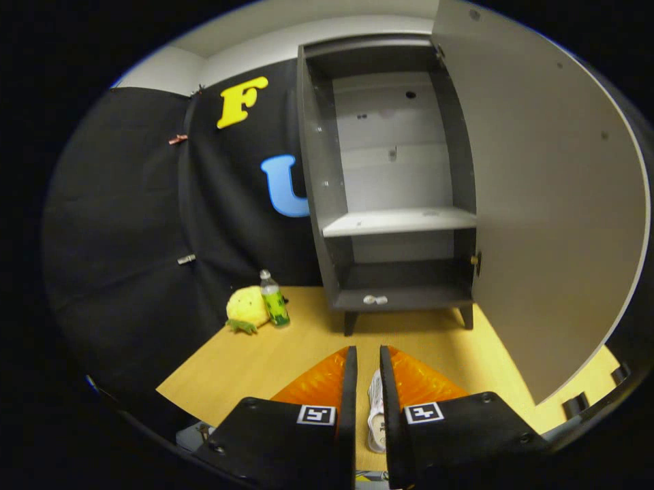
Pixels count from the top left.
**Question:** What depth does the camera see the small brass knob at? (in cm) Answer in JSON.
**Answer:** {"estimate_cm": 37.1}

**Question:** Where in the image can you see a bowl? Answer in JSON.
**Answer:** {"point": null}

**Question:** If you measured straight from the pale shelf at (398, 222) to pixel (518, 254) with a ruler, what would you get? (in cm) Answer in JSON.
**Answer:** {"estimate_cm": 27.6}

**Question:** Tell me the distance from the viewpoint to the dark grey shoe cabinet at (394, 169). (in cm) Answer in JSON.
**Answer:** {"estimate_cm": 65.1}

